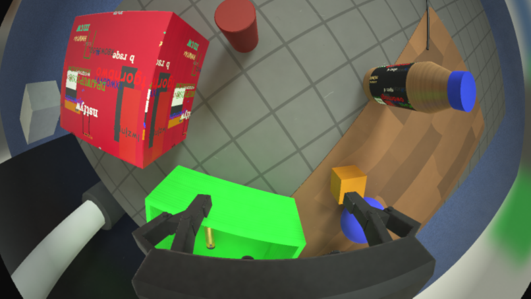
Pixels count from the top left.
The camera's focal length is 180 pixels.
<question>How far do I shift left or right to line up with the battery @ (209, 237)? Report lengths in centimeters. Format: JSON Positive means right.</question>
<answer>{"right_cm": -9.4}</answer>
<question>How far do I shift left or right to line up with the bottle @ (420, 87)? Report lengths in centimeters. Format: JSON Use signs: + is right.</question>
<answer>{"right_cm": 11.4}</answer>
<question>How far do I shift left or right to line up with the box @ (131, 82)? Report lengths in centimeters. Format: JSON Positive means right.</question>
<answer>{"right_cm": -10.8}</answer>
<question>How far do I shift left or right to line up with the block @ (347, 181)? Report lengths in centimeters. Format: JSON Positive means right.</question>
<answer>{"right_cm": 8.5}</answer>
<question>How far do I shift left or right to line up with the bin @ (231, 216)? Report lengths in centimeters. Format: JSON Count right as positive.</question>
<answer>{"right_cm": -4.4}</answer>
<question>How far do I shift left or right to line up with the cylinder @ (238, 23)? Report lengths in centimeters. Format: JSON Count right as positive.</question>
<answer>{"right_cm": -2.9}</answer>
